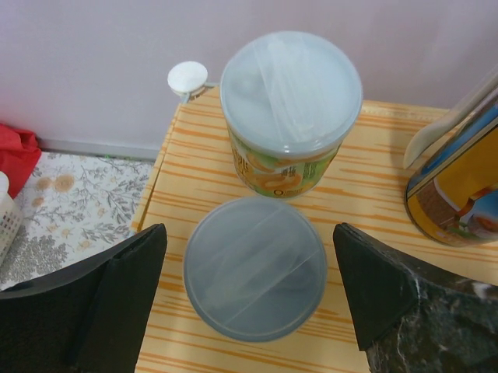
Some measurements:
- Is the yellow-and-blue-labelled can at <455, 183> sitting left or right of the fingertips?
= right
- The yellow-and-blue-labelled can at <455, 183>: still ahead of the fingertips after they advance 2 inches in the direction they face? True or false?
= False.
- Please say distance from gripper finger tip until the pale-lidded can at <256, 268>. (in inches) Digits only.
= 0.8
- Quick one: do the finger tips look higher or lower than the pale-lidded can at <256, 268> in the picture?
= Higher.
